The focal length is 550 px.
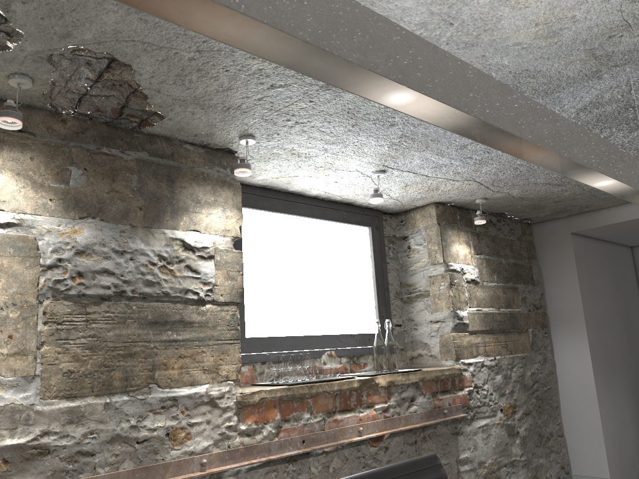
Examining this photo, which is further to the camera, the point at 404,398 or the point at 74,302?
the point at 404,398

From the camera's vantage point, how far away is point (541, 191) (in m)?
3.61

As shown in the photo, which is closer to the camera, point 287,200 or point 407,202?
point 287,200

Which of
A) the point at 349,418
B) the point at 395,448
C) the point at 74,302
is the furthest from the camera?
the point at 395,448

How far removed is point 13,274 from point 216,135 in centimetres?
97

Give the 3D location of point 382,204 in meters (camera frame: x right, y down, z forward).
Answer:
(0.42, -0.23, 3.68)

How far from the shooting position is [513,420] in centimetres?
379

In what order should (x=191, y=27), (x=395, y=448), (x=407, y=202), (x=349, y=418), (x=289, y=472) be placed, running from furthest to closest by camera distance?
(x=407, y=202)
(x=395, y=448)
(x=349, y=418)
(x=289, y=472)
(x=191, y=27)

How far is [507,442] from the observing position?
3671 mm

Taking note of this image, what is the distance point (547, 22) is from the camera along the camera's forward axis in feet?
5.56

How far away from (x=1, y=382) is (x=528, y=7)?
199 cm

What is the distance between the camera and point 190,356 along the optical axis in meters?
2.23

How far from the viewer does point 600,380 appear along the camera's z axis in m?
4.23

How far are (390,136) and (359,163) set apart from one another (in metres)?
0.37

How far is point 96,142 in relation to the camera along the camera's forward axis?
2140 mm

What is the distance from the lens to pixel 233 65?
1818 mm

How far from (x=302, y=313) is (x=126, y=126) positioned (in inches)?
58.0

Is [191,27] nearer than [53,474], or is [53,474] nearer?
[191,27]

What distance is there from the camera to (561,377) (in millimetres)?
4337

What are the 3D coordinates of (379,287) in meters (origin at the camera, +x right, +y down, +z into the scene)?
(0.39, 0.32, 3.67)

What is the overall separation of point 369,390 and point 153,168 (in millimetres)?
1553

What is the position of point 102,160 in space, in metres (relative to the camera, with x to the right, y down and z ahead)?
(-0.84, -0.31, 2.14)

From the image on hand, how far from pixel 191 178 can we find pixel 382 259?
5.62 feet
